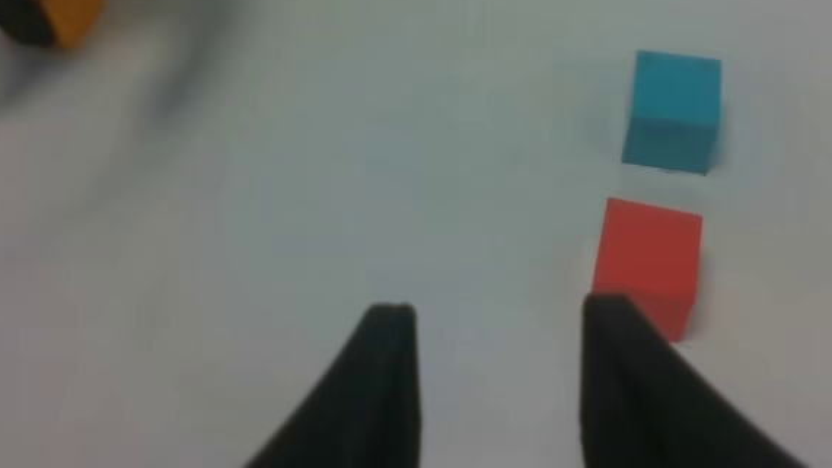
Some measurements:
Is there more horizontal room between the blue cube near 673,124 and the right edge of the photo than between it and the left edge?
No.
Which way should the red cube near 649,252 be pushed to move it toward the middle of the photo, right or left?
Left.
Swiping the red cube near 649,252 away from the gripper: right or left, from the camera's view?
Right.
